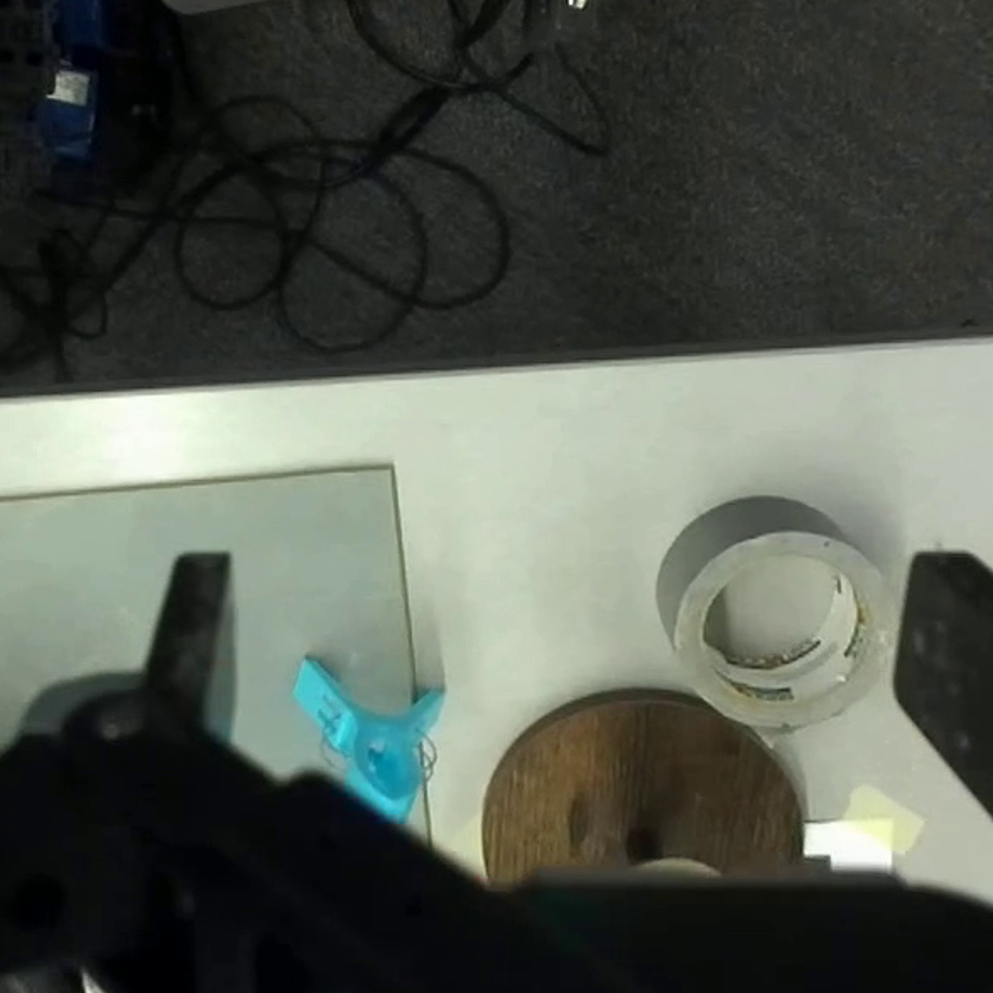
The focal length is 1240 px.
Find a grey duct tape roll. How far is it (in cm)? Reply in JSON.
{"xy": [779, 691], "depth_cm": 61.9}
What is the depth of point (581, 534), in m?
0.646
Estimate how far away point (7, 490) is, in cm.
67.2
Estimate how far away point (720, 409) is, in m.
0.623
